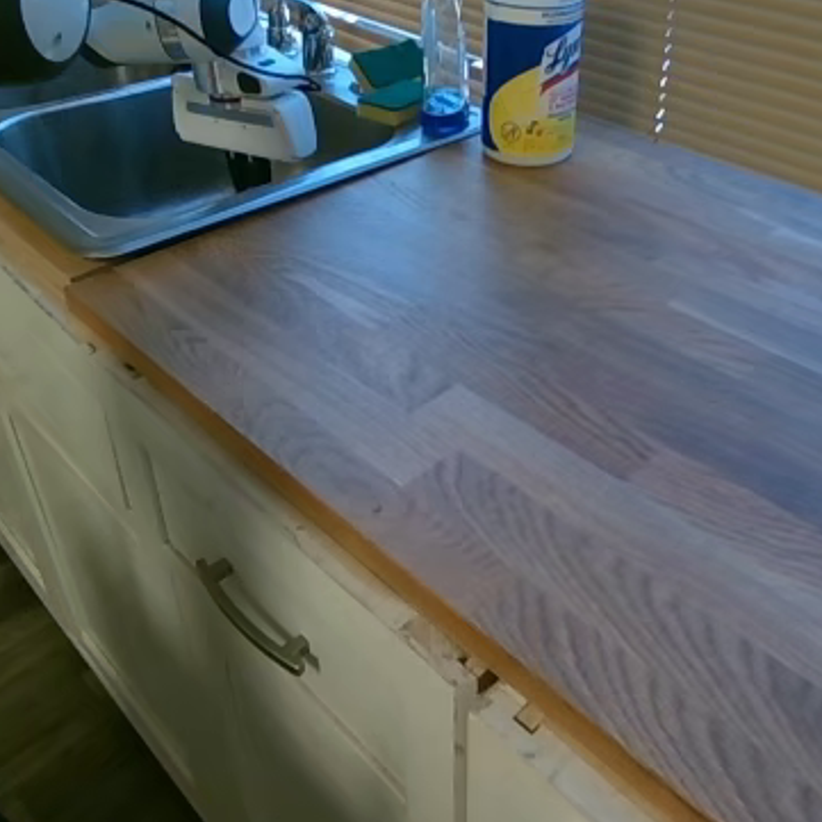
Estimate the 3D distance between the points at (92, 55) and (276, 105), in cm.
18.7
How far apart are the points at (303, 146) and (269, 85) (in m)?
0.078
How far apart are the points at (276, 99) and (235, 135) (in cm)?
9.3
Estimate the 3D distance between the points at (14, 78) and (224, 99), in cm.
49.9
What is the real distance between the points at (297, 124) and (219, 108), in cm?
11.4
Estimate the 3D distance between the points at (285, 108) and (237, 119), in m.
0.082
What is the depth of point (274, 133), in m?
1.001
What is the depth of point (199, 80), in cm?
99.5
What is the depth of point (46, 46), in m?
0.511
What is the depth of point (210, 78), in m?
0.982
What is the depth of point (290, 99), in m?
0.982
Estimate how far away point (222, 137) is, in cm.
105.4
